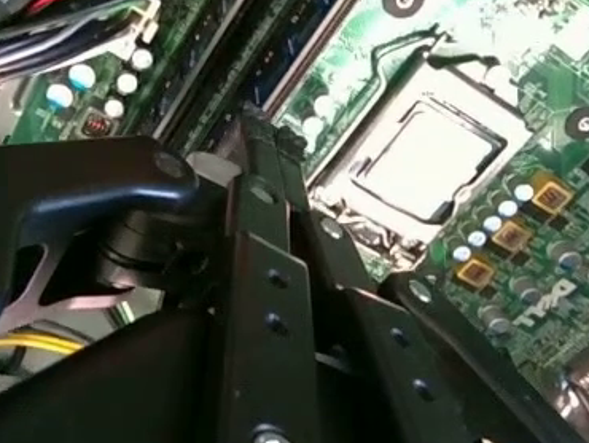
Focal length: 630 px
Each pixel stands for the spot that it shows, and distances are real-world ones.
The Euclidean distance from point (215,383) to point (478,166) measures 15.9 centimeters.
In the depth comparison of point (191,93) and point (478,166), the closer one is point (191,93).
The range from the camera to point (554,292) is 25.2 centimeters.
